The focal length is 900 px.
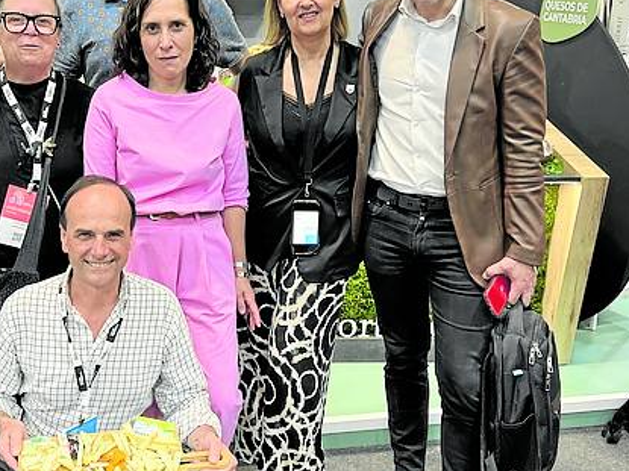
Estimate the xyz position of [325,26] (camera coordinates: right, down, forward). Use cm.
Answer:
(3, -53, 225)

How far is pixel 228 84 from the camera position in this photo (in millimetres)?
2885

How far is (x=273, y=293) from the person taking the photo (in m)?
2.42

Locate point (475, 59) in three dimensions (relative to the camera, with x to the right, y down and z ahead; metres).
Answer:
(0.37, -0.41, 2.13)

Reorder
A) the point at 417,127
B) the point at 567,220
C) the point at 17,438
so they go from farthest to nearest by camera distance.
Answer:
the point at 567,220, the point at 417,127, the point at 17,438

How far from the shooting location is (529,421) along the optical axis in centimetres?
231

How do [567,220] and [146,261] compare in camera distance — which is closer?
[146,261]

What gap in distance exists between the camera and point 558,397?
2.37 m

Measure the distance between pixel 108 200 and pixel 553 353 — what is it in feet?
3.87

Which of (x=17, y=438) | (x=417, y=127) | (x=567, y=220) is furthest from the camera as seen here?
(x=567, y=220)

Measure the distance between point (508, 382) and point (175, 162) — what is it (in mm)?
977

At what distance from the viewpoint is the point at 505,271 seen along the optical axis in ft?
7.37

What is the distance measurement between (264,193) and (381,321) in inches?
19.5

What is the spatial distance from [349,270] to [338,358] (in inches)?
51.8

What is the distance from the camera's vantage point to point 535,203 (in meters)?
2.23

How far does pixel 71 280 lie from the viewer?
2.00 m

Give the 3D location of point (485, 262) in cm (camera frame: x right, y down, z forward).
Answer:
(41, 6, 225)

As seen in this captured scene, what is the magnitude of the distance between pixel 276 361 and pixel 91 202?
31.4 inches

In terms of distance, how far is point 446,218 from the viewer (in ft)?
7.41

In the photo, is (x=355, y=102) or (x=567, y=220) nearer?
(x=355, y=102)

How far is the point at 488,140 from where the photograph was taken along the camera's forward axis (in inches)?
86.1

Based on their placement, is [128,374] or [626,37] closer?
[128,374]

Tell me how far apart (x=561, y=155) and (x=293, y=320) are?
1.73m
